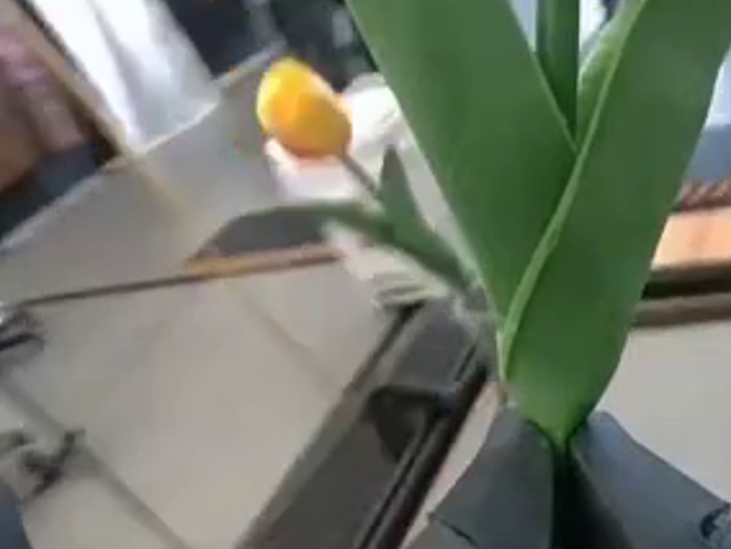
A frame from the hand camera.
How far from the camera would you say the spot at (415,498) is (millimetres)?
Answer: 559 mm
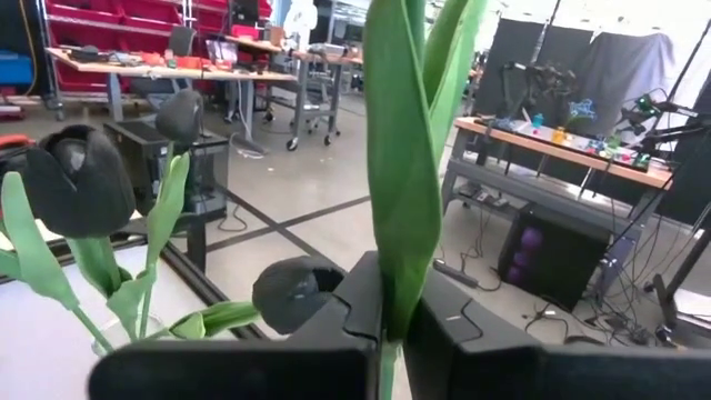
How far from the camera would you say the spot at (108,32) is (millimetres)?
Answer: 3346 mm
